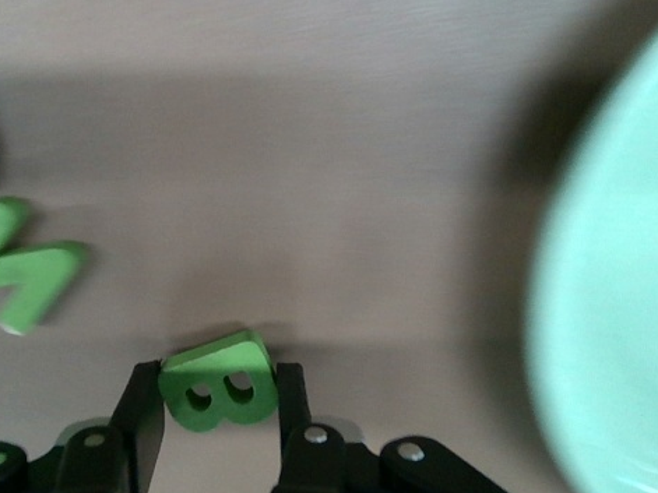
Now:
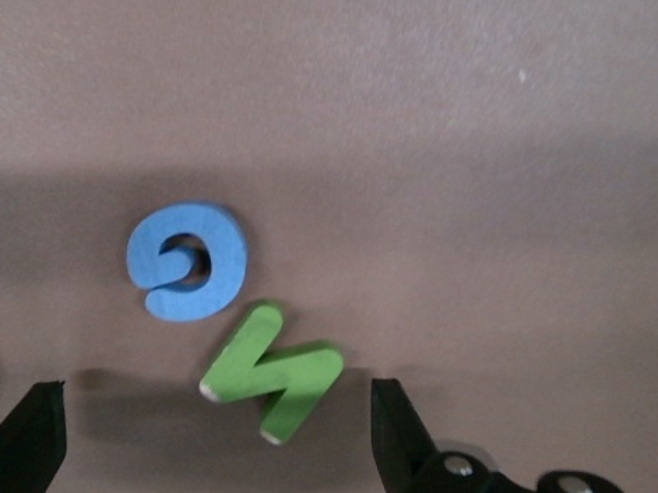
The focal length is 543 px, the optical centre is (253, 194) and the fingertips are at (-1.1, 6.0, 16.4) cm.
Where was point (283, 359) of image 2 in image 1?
[14, 256]
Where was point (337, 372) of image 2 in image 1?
[70, 271]
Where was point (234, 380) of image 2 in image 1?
out of view
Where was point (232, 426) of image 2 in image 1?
out of view
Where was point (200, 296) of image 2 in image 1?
out of view
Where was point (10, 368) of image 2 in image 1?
out of view
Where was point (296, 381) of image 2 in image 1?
[29, 278]
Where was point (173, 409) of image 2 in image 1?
out of view
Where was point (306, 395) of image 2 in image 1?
[39, 292]
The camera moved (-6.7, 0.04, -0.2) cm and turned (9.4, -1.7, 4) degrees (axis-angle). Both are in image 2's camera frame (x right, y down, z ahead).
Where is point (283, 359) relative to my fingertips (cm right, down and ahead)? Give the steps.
Same point in image 1: (14, 256)
Lens distortion: small
With the camera's turn undone = (14, 256) rotated by (-9.4, 1.7, -4) degrees = (33, 364)
Shift in x = 33 - 283 = -250 px
Pixels from centre = 33 - 253 = -220 px
Depth = (focal length * move right - pixels from centre * move ahead) / shift = (543 * (-6.7) - (-220) * (-0.2)) / (-250) = (-3638.1 - 44) / (-250) = -3682.1 / (-250) = 14.7 cm
Right of the camera = (x - centre x) * depth / focal length = (283 - 253) * 14.7 / 543 = 0.8 cm
Down from the camera = (y - centre y) * depth / focal length = (359 - 194) * 14.7 / 543 = 4.5 cm
From the fingertips = (right, down, depth) - fingertips = (0.8, 4.5, 14.7) - (-1.1, 6.0, 16.4) = (1.9, -1.5, -1.7) cm
Between the fingers? maybe
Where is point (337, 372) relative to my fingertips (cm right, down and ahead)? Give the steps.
Same point in image 1: (70, 271)
Lens distortion: small
With the camera's turn undone = (70, 271) rotated by (-9.4, 1.7, -4) degrees = (90, 376)
Shift in x = 90 - 337 = -247 px
Pixels from centre = 90 - 253 = -163 px
Depth = (focal length * move right - pixels from centre * move ahead) / shift = (543 * (-6.7) - (-163) * (-0.2)) / (-247) = (-3638.1 - 32.6) / (-247) = -3670.7 / (-247) = 14.9 cm
Right of the camera = (x - centre x) * depth / focal length = (337 - 253) * 14.9 / 543 = 2.3 cm
Down from the camera = (y - centre y) * depth / focal length = (372 - 194) * 14.9 / 543 = 4.9 cm
From the fingertips = (right, down, depth) - fingertips = (2.3, 4.9, 14.9) - (-1.1, 6.0, 16.4) = (3.4, -1.1, -1.5) cm
Between the fingers? maybe
